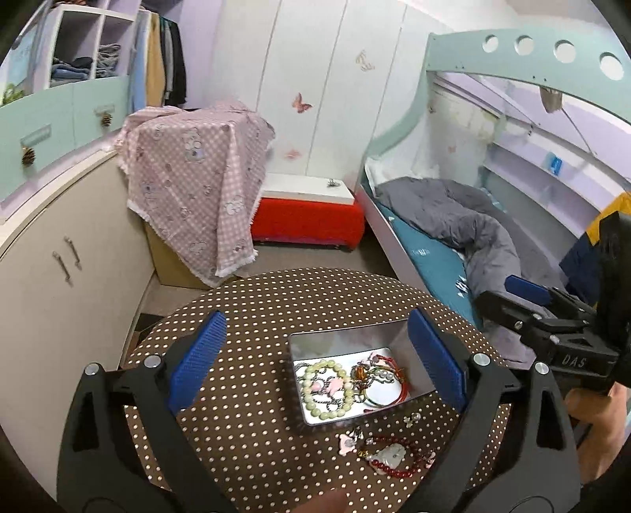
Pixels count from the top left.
3D distance between the spot at pixel (x=434, y=90) and the spot at pixel (x=438, y=139): 37.7 centimeters.
the spot at pixel (x=138, y=214) distance to camera: 79.9 centimeters.
deeper object, the spot at pixel (x=434, y=90) vs the spot at pixel (x=305, y=322): The spot at pixel (x=434, y=90).
greater camera distance (the spot at pixel (x=399, y=184), the spot at pixel (x=355, y=289)): The spot at pixel (x=399, y=184).
the spot at pixel (x=438, y=139) depth estimate: 154.6 centimeters.
